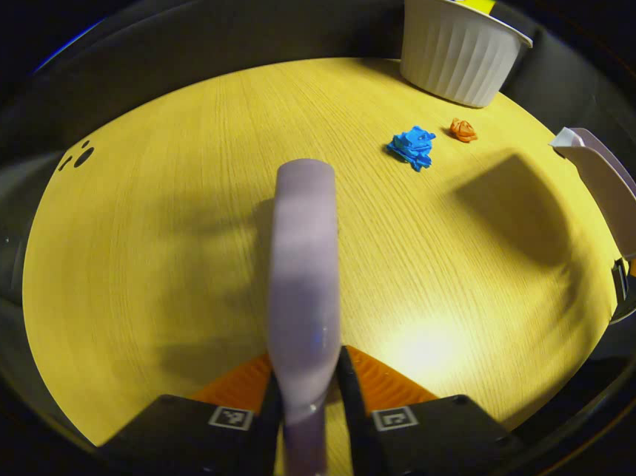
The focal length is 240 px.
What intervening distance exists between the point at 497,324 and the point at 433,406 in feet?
0.425

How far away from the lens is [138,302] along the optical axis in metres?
0.149

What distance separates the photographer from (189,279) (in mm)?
159

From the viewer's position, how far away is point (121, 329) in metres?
0.136

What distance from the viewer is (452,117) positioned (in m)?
0.267

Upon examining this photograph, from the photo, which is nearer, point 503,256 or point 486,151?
point 503,256

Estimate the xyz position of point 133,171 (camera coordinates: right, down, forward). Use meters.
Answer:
(-0.231, -0.099, 0.222)

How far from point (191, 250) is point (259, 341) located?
0.096 meters

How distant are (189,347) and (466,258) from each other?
0.227m

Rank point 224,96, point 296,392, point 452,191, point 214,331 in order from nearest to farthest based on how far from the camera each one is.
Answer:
1. point 296,392
2. point 214,331
3. point 452,191
4. point 224,96

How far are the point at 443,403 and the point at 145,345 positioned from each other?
20.1 centimetres

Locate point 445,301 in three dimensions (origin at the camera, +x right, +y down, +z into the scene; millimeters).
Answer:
(94, 52, 151)

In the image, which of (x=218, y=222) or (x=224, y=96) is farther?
(x=224, y=96)

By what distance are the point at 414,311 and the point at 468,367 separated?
73 millimetres

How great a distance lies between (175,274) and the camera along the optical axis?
0.161 m

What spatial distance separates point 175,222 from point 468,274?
0.251 m

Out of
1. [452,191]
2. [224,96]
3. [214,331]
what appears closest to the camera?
[214,331]

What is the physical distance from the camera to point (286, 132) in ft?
0.764

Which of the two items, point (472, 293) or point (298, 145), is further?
point (298, 145)

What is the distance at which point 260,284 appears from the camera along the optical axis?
0.157 meters

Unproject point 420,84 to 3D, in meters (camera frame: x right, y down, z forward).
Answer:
(0.178, -0.301, 0.297)

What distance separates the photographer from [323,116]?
24.9cm

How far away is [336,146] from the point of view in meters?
0.221
